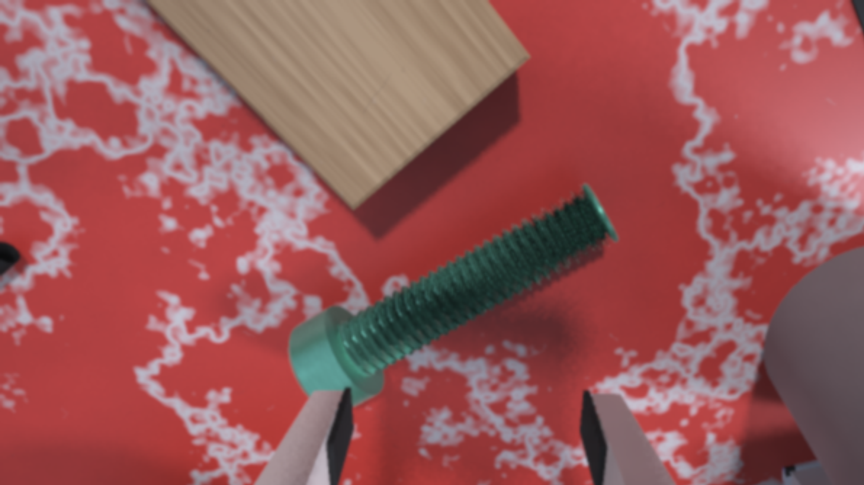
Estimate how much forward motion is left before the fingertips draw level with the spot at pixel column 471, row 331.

Estimated 5.9 centimeters.

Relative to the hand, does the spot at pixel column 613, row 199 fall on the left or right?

Right, I think.

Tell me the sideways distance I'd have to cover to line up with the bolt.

My estimate is 0.6 centimeters left.

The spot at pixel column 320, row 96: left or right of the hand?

Left, no doubt.

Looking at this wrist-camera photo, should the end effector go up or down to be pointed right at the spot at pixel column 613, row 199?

It's up.

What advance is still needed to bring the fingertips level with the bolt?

About 3.8 centimeters along the axis.

